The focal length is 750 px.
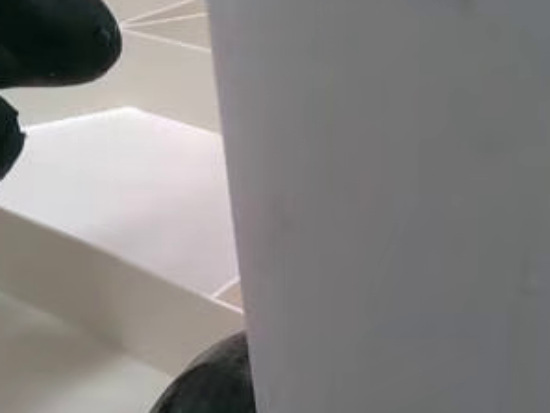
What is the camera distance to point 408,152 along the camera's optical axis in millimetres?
51

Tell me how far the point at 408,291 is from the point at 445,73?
0.050 feet

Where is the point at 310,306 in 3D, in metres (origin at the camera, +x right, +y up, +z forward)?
(0.003, -0.008, 0.056)

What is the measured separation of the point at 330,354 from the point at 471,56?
0.02m

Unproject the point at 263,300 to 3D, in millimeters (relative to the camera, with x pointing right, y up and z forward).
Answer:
(-1, -7, 59)

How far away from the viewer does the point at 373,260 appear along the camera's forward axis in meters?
0.05

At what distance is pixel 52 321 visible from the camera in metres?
0.26

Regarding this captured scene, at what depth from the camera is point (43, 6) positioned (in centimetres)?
18.0

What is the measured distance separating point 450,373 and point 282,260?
15 mm

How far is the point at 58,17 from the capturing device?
182 millimetres

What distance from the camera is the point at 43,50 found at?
183mm

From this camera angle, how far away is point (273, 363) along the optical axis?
0.06 m

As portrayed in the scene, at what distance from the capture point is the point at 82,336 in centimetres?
24.9

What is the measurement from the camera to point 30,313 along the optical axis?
0.26m

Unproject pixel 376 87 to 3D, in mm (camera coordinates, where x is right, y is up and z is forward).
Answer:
(7, 8, 51)
